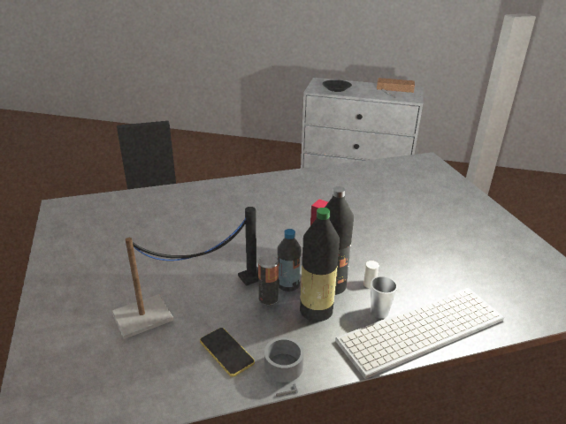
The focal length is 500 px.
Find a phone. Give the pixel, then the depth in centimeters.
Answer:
(227, 352), 119.1 centimeters

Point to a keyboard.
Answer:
(416, 331)

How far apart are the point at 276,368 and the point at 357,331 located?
245 mm

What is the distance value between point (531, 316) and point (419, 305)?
11.35 inches

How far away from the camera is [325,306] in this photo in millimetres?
1270

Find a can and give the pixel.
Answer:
[268, 279]

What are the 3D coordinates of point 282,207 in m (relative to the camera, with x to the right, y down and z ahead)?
(-0.002, -0.017, 1.768)

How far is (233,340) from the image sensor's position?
122.2 cm

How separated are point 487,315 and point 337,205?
0.489 metres

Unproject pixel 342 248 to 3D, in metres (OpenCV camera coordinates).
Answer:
(0.155, 0.095, 1.300)

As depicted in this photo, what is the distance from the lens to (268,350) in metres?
1.155

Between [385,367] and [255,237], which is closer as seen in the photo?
[385,367]

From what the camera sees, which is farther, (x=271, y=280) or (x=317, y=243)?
(x=271, y=280)

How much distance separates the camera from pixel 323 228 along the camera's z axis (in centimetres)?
116.5

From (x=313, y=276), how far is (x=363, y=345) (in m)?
0.207

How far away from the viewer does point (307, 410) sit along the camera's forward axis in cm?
184.8

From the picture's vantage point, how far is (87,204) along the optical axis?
1.763 metres

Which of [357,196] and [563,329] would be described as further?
[357,196]

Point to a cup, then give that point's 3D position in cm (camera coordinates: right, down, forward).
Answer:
[382,299], at (25.1, 22.2, 126.3)

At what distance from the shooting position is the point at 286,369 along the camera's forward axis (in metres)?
1.107

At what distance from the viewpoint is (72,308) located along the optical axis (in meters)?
1.319
